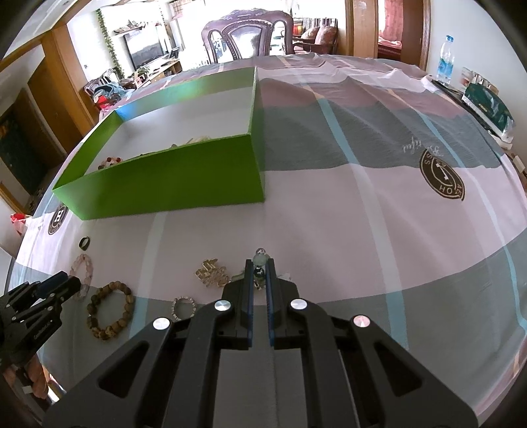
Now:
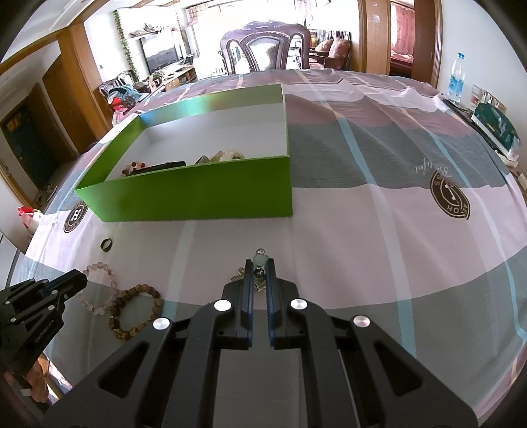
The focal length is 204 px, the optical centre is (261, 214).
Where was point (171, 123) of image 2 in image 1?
[147, 116]
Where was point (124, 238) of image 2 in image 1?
[100, 235]
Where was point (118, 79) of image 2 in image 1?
[103, 77]
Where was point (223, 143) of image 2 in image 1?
[195, 130]
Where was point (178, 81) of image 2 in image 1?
[164, 75]
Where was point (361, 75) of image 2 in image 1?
[346, 58]
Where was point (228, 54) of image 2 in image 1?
[209, 45]
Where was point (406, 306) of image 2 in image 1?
[397, 298]
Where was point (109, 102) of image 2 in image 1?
[95, 101]
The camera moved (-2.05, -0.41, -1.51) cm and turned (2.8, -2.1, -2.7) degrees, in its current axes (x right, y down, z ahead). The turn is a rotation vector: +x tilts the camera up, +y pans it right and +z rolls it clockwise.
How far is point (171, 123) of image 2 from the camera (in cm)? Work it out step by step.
In image 1: (147, 116)
Lens distortion: too large to triangulate
Depth ≈ 32.7 cm
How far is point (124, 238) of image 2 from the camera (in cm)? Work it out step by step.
In image 1: (100, 235)
Lens distortion: too large to triangulate
Depth ≈ 21.6 cm
